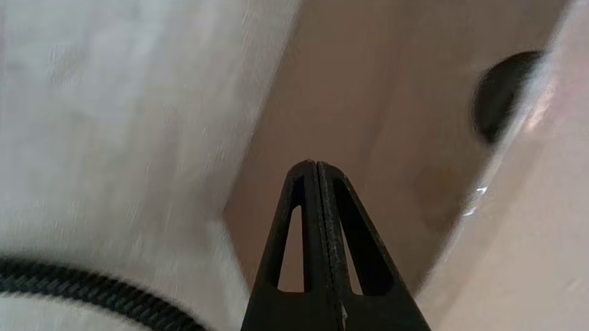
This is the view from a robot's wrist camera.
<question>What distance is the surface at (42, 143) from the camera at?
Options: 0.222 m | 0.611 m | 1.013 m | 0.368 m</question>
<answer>0.222 m</answer>
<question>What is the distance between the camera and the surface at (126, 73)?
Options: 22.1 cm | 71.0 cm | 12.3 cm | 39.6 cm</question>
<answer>22.1 cm</answer>
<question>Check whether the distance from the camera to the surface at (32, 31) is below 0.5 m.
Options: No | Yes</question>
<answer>Yes</answer>
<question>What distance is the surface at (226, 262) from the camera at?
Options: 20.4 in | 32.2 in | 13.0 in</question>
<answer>13.0 in</answer>
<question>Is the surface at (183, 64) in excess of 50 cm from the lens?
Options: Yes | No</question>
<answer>No</answer>
